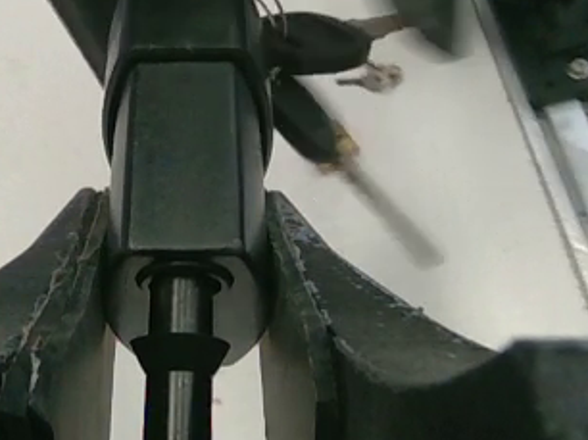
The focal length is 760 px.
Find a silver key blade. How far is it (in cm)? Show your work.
Position in the image: (423, 252)
Edges: (346, 160), (435, 266)
Size in the image = √((435 - 346)² + (266 - 160)²) = 138 px
True size ≈ 9.2 cm
Distance from the camera = focal length · true size / size in the image = 760 · 9.2 / 138 = 50.7 cm
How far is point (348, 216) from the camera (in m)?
0.509
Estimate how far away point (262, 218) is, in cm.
10.8
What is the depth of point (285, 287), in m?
0.096
